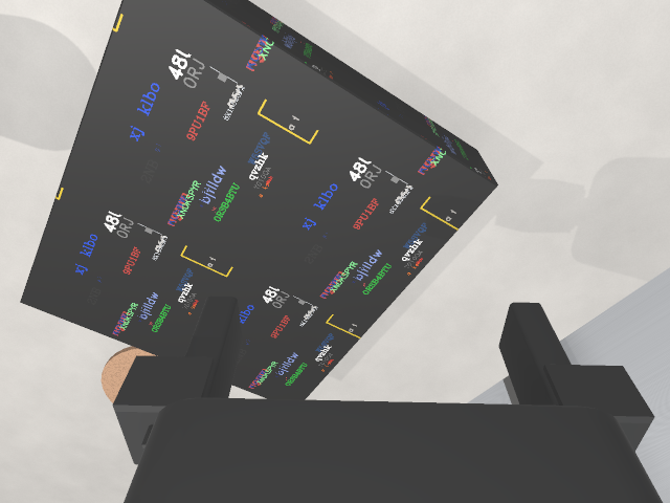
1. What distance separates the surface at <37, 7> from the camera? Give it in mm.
232 mm
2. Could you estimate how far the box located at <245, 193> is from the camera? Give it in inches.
9.3 in
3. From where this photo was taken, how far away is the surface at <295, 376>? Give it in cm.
31.1 cm
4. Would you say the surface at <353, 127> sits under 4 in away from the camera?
nope
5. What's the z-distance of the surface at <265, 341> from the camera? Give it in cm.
29.3 cm
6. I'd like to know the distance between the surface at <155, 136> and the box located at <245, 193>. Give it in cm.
4.7 cm
